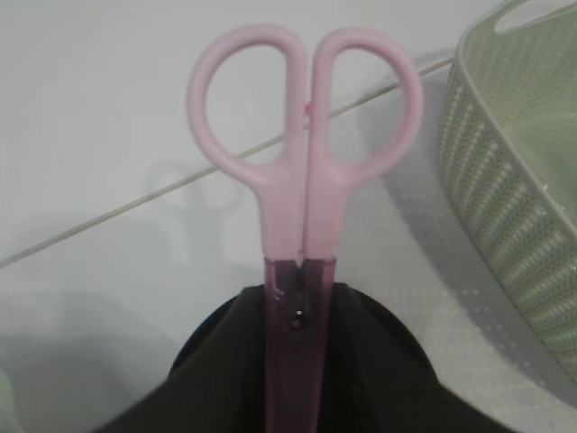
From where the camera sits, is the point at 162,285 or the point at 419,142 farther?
the point at 419,142

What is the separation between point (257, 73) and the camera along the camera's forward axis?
327 mm

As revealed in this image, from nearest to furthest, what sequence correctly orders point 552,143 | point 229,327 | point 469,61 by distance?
1. point 229,327
2. point 469,61
3. point 552,143

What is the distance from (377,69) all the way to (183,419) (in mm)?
304

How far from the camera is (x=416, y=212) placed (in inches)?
10.65

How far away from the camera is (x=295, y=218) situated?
10.4 centimetres

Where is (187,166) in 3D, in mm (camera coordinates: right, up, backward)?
(-66, 23, -289)

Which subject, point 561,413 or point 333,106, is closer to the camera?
point 561,413

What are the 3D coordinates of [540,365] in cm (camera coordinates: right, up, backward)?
(12.8, -8.3, -22.7)

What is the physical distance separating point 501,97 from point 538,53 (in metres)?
0.03

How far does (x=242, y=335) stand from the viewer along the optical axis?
9.1 centimetres

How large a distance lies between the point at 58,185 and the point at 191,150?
0.282 feet

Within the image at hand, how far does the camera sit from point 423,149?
0.962ft

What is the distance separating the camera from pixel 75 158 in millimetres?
294

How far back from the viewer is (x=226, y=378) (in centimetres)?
7.6

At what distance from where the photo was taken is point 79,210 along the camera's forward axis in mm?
275
